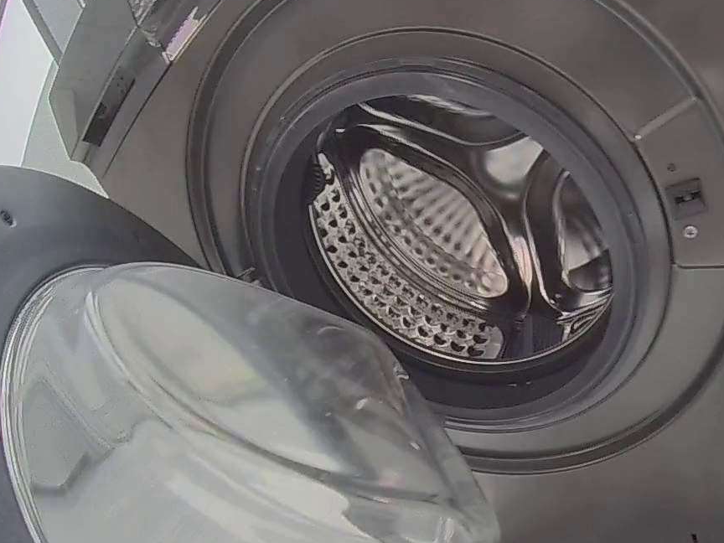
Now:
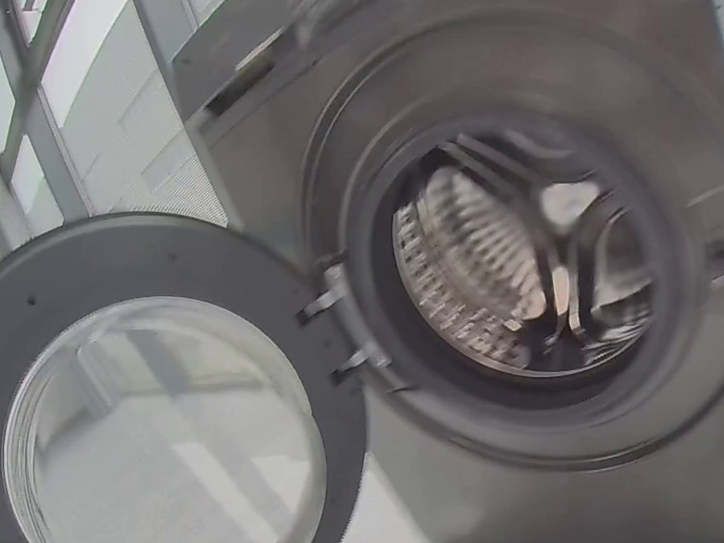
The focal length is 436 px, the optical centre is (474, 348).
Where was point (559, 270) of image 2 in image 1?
[516, 239]
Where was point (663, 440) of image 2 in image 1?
[654, 421]
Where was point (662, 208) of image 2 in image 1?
[604, 149]
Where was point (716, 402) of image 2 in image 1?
[708, 372]
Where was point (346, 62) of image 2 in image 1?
[209, 54]
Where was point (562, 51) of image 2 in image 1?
out of view
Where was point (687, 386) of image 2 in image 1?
[672, 358]
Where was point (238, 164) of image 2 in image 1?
[137, 192]
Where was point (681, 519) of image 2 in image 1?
[689, 500]
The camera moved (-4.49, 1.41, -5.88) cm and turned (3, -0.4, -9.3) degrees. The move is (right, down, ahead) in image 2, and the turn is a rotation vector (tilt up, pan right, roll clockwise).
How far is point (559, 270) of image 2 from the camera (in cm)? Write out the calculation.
In image 1: (516, 239)
Lens distortion: small
Corrected for the turn = (516, 239) rotated by (-3, 0.4, 9.3) degrees = (534, 271)
Shift in x = 534 - 559 = -25 px
Pixels from centre = 534 - 474 = 60 px
Depth = (focal length · move right - pixels from centre · move ahead) / shift = (436 · (-4.49) - 60 · (-5.88)) / (-25) = (-1957.64 - (-352.8)) / (-25) = -1604.84 / (-25) = 64.2 cm
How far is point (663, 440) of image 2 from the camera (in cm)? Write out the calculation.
In image 1: (654, 421)
Lens distortion: too large to triangulate
Depth by eye ≈ 41.1 cm
